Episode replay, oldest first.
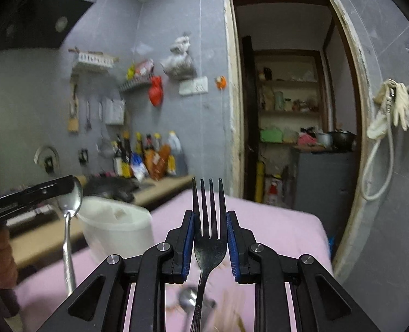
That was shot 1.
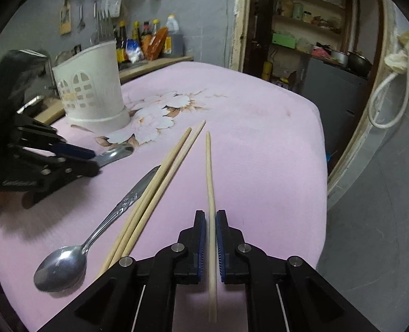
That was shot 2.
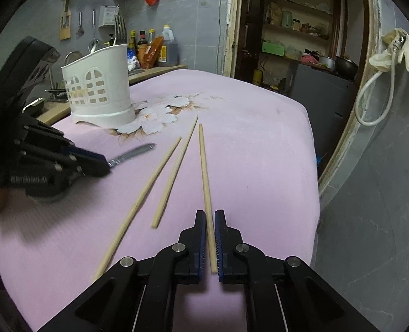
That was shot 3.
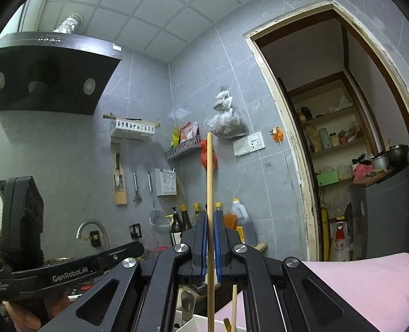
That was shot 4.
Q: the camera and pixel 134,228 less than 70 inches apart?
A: Yep.
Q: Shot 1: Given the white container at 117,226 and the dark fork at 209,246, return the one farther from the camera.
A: The white container.
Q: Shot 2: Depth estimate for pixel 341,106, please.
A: 30.4 inches.
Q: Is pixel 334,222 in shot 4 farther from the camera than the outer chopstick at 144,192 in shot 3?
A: Yep.
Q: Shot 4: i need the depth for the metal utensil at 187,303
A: 6.3 inches.
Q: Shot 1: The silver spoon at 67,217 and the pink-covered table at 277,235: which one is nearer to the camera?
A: The silver spoon.
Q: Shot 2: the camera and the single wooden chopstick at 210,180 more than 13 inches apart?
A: Nope.
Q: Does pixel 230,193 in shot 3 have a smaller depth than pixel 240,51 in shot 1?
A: Yep.
